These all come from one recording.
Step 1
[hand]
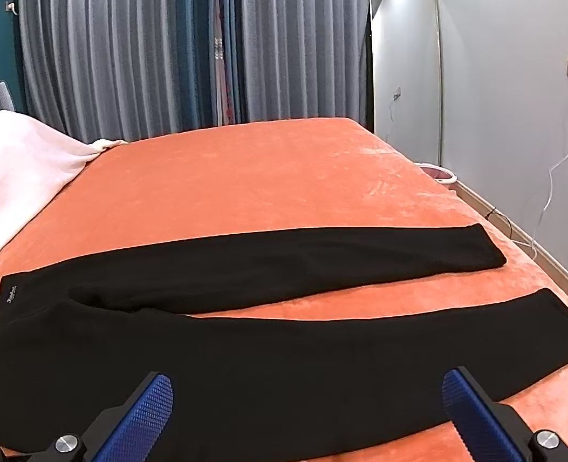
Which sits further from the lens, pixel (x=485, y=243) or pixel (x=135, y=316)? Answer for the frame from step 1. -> Pixel (x=485, y=243).
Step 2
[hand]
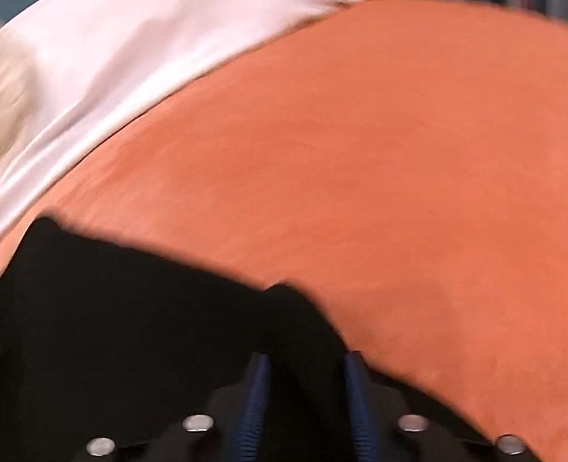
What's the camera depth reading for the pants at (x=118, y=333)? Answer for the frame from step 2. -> About 184 millimetres.
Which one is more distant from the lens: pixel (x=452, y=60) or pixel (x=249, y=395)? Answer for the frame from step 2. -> Pixel (x=452, y=60).
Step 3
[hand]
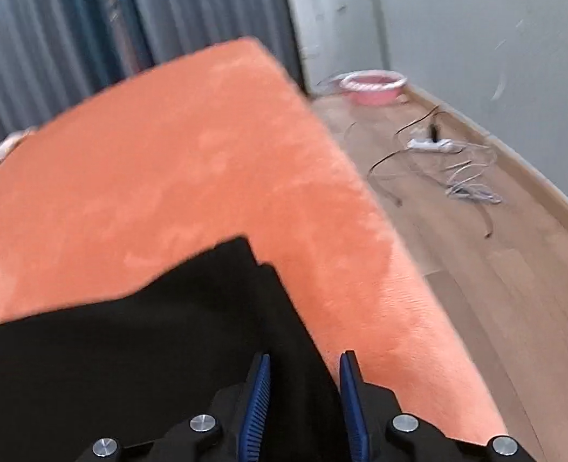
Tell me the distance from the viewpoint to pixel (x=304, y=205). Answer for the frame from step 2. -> About 254 millimetres.
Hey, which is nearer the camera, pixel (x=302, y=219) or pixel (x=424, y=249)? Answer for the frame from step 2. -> Pixel (x=424, y=249).
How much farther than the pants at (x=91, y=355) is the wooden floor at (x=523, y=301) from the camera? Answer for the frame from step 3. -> About 517 millimetres.
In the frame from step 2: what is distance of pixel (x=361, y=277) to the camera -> About 194 millimetres.
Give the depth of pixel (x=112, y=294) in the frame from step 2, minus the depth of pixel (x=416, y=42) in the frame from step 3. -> -1118 millimetres.
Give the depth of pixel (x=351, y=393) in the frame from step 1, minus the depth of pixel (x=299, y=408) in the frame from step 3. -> 157 millimetres.
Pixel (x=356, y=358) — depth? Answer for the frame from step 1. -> About 298 millimetres.
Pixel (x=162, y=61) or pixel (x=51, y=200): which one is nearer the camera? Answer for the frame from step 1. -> Pixel (x=51, y=200).
